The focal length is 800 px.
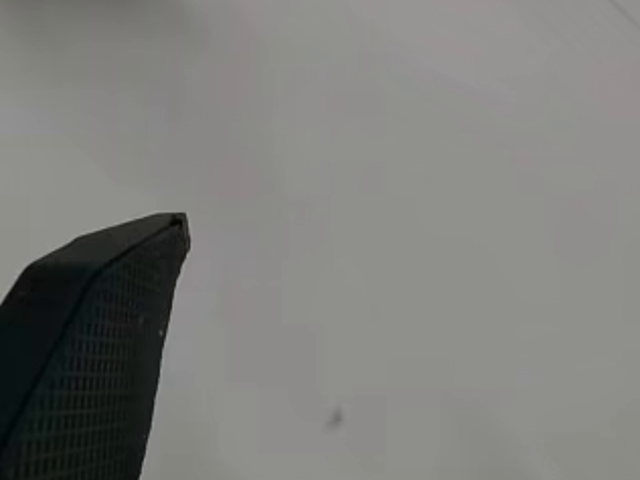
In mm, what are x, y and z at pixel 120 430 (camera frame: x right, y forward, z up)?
(-19, 82, -18)

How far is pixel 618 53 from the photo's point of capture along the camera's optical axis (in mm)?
340

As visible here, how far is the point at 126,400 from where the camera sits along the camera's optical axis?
0.083m

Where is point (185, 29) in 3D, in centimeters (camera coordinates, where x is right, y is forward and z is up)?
(-5.0, 29.3, 7.8)

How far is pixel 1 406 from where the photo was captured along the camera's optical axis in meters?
0.064

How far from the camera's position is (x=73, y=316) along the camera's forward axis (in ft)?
0.236

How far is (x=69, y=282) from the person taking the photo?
7.6 cm

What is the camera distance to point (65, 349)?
7.0 centimetres

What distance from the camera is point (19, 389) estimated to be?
6.5 centimetres

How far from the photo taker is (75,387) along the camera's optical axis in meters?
0.072

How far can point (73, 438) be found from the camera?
0.071 meters
